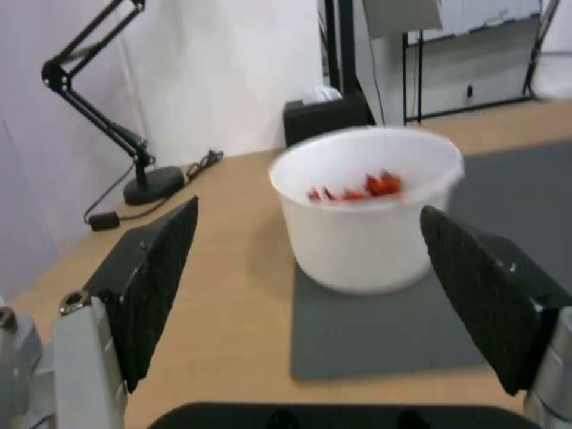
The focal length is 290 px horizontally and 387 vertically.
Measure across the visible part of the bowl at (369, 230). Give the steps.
Physical span ≈ 21.5 cm
Edge pixels: (363, 128), (373, 292)
Span in the image = √((373 - 363)² + (292 - 128)²) = 164 px
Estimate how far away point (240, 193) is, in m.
0.631
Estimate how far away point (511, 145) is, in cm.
56.0
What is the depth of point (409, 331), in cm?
28.3
